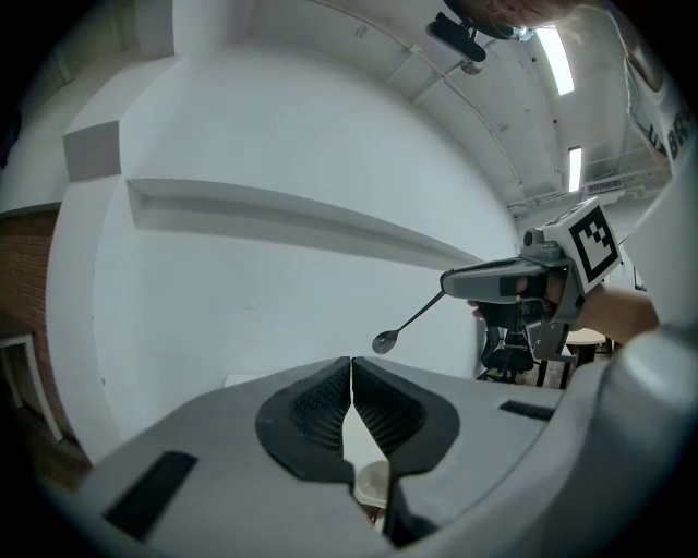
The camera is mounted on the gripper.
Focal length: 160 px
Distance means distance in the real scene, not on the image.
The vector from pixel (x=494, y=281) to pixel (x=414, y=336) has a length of 106.1cm.
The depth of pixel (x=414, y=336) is 105.6cm.
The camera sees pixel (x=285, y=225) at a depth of 72.8cm.
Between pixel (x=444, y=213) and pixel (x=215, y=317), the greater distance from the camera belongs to pixel (x=444, y=213).
